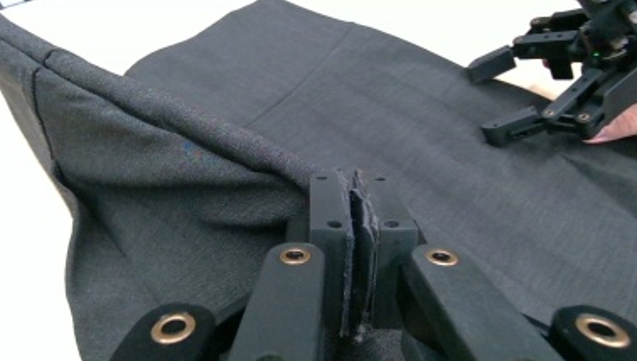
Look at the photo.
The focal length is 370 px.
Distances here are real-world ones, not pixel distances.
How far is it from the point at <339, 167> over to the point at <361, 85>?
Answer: 0.098 metres.
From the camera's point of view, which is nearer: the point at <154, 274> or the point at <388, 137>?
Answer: The point at <154, 274>.
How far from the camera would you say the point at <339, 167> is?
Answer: 0.279 metres.
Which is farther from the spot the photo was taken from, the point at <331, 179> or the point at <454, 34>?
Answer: The point at <454, 34>.
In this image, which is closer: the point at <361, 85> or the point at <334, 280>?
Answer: The point at <334, 280>.
